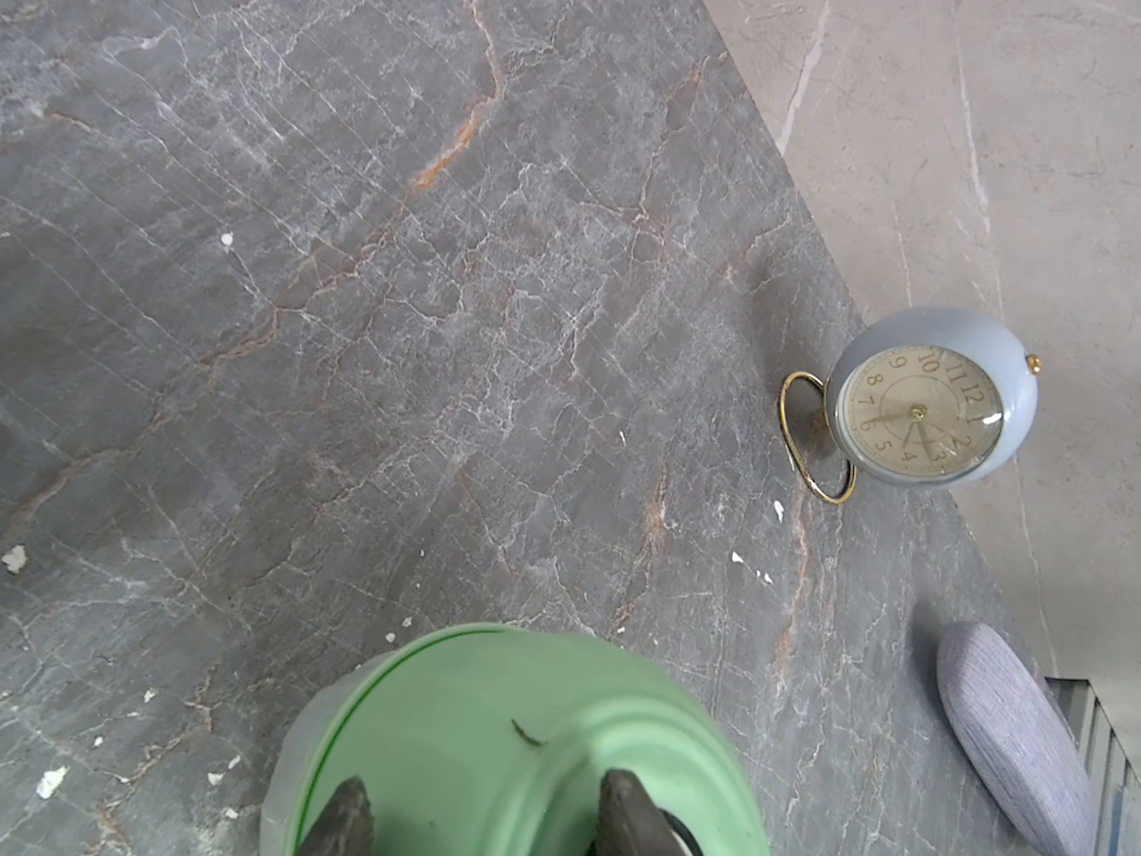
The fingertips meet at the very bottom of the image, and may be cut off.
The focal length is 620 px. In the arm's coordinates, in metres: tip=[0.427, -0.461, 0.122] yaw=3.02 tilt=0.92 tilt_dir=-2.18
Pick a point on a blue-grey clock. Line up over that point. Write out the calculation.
Blue-grey clock: pixel (929, 407)
Where the gripper would land: (486, 817)
Gap right in the picture: about 0.277 m
Gap up in the picture: about 0.138 m
Picture right, in the arm's axes = (cos(yaw), sin(yaw)) = (cos(3.02), sin(3.02)) = (-0.993, 0.121)
Picture up, in the arm's axes = (-sin(yaw), cos(yaw)) = (-0.121, -0.993)
Move = gap right * picture right + gap up * picture up = 0.277 * (-0.993, 0.121) + 0.138 * (-0.121, -0.993) = (-0.292, -0.104) m
Target = tip + move = (0.427, -0.461) + (-0.292, -0.104) = (0.135, -0.565) m
Distance to move = sqrt((-0.292)^2 + (-0.104)^2) = 0.310 m
Lined up before the move (within 0.02 m)? 0.310 >= 0.02, so no
